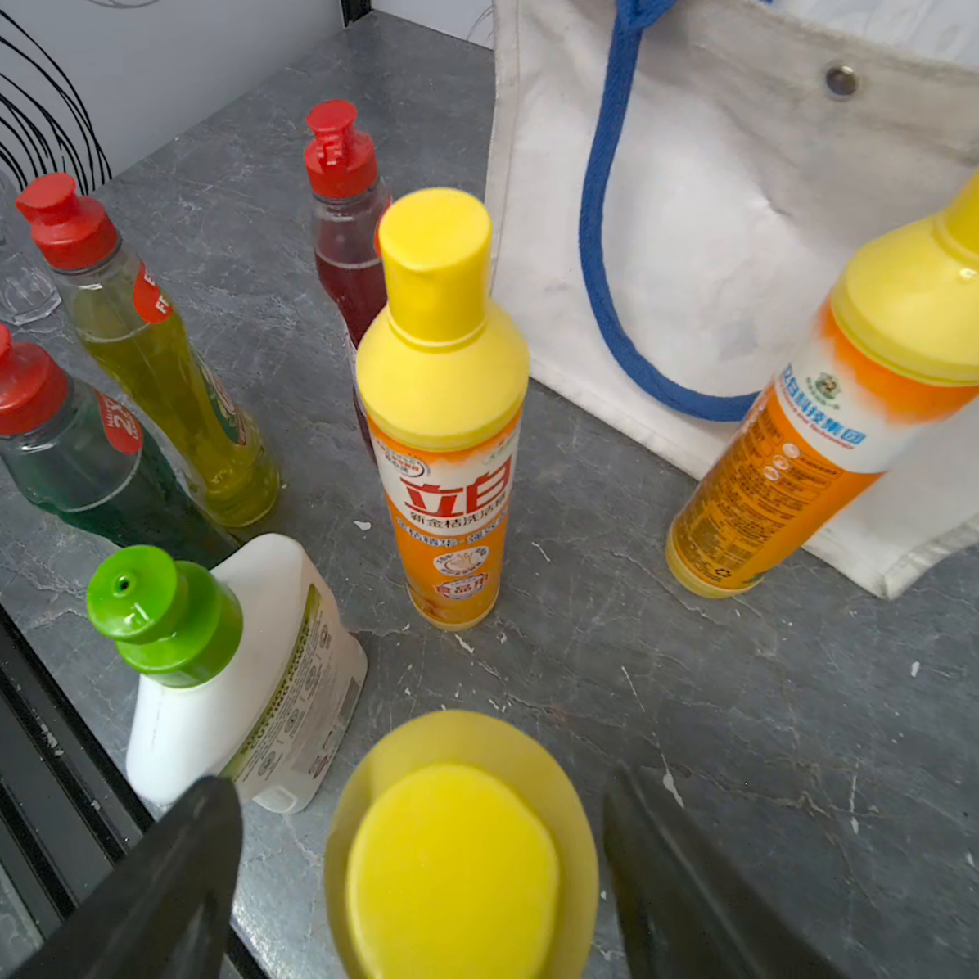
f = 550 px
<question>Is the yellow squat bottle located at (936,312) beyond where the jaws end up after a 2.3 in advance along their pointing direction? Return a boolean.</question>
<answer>true</answer>
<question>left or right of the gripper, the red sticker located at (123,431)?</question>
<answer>left</answer>
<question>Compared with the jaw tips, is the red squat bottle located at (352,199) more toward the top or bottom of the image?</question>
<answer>top</answer>
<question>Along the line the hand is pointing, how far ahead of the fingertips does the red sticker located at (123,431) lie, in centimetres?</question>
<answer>13.6 cm</answer>
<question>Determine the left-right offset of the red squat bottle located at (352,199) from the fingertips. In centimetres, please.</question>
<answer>3.2 cm left</answer>
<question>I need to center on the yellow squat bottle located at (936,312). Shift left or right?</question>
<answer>right</answer>
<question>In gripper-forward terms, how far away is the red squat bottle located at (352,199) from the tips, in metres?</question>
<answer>0.200 m</answer>
